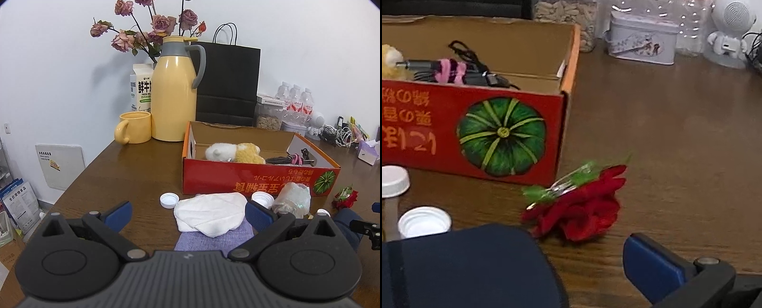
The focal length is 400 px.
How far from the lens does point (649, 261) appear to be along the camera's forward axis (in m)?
0.12

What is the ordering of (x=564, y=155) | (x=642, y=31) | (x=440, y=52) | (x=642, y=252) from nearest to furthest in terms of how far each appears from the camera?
(x=642, y=252) → (x=564, y=155) → (x=440, y=52) → (x=642, y=31)

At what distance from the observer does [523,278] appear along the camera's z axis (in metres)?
0.17

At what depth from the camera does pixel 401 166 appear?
26.9 centimetres

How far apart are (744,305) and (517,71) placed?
0.41 meters

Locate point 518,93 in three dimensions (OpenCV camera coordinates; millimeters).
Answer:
(-31, -36, 234)

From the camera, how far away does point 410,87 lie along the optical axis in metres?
0.23

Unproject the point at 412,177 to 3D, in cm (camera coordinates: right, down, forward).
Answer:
(-11.0, 1.7, 26.0)

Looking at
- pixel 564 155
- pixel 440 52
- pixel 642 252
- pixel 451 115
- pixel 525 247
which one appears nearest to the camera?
pixel 642 252

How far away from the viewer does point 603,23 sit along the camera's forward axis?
608 mm

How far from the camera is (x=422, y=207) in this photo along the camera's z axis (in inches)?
8.68

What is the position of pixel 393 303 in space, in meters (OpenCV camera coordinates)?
(-0.069, 0.061, 0.138)

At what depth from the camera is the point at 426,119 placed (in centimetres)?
24.6

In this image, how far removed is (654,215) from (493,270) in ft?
0.43

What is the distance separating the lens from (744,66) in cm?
65.4

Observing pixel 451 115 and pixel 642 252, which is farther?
pixel 451 115

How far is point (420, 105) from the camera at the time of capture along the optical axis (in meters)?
0.24

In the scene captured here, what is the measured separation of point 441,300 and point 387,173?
127 mm

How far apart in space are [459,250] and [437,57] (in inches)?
13.55

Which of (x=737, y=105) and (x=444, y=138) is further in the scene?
(x=737, y=105)

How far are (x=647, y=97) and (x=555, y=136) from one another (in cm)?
23.6

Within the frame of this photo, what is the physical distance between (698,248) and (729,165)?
0.411ft
